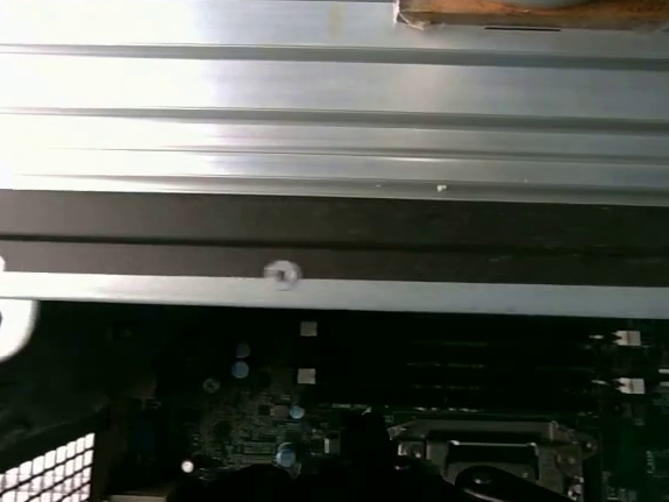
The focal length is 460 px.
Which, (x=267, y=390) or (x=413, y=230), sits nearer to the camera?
(x=413, y=230)

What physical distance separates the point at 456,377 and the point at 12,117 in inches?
11.17

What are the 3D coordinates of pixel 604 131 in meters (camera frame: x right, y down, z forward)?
(0.153, -0.068, 0.260)

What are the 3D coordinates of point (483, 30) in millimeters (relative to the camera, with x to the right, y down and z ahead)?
(87, -129, 268)

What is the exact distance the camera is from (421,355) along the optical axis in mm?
217

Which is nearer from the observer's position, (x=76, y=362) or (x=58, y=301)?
(x=58, y=301)

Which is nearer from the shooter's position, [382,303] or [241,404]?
[382,303]

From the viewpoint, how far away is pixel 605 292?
0.075m

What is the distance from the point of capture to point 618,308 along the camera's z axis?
75mm

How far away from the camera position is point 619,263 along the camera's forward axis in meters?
0.076

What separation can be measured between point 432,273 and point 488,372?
0.525ft

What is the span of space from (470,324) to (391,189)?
8.6 centimetres

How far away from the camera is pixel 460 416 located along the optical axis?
213 mm

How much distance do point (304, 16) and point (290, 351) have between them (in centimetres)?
19.3

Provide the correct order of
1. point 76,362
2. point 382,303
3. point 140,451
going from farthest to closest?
point 140,451 → point 76,362 → point 382,303

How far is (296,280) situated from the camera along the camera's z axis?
0.249 feet

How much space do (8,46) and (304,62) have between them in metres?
0.177

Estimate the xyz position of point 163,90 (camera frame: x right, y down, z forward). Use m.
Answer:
(-0.099, -0.093, 0.264)

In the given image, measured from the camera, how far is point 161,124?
26.2 centimetres

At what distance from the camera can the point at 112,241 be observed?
0.076m

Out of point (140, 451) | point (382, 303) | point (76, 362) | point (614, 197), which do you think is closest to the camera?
point (382, 303)

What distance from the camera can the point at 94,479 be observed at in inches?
7.04

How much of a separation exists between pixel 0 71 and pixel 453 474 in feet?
1.076
